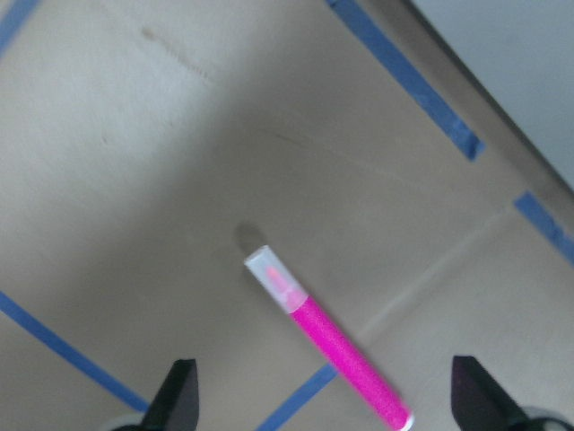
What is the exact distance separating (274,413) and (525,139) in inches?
8.09

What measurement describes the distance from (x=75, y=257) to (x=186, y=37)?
132mm

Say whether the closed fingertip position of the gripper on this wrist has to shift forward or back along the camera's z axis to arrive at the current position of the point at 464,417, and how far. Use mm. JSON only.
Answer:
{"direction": "back", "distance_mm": 26}

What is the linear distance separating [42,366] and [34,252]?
73 millimetres

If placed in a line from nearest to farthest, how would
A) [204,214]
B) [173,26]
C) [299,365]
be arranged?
[173,26] → [204,214] → [299,365]

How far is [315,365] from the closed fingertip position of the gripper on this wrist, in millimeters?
87

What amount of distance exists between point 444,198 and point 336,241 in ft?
0.195

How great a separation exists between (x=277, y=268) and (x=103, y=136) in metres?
0.112

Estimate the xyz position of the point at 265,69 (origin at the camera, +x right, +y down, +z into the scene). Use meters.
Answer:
(-0.011, -0.071, 0.201)

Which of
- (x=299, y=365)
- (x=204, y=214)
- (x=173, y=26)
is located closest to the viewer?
(x=173, y=26)

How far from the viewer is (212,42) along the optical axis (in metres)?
0.199

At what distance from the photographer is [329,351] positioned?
0.749 feet

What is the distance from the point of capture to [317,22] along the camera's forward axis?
0.195 meters

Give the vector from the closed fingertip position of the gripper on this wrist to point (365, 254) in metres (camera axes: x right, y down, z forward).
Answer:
(0.028, -0.037, 0.063)

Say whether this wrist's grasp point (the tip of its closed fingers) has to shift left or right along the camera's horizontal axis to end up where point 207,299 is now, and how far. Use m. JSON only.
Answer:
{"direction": "left", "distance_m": 0.058}

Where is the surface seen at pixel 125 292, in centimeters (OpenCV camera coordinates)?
(-9.2, 4.2, 23.4)

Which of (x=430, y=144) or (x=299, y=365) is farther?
(x=299, y=365)

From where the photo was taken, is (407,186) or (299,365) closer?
(407,186)

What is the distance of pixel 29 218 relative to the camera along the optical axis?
0.738ft

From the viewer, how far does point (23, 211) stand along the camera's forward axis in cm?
22.4

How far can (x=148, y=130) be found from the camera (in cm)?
21.1

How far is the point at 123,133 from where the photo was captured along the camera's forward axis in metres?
0.212

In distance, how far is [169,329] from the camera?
239mm

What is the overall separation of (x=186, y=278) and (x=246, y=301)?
36 millimetres

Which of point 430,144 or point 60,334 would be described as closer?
point 430,144

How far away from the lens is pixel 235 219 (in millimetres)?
221

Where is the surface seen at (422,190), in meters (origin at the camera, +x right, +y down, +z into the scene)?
(0.068, -0.014, 0.213)
